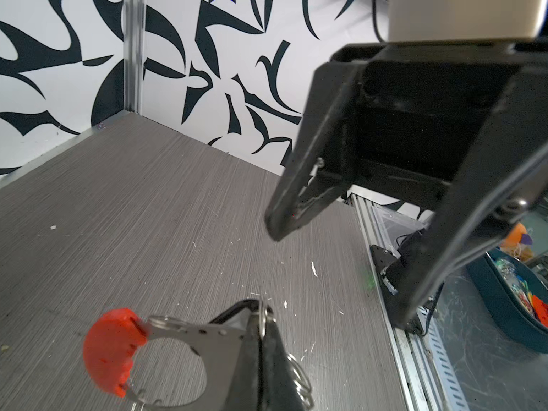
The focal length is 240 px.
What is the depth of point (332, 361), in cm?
37.7
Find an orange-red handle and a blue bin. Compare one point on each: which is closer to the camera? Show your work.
Orange-red handle: pixel (114, 338), depth ≈ 11.3 cm
Blue bin: pixel (514, 320), depth ≈ 54.8 cm
Comparison: 11.3 < 54.8
Closer: orange-red handle
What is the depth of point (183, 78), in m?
0.654
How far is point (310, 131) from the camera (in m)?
0.098
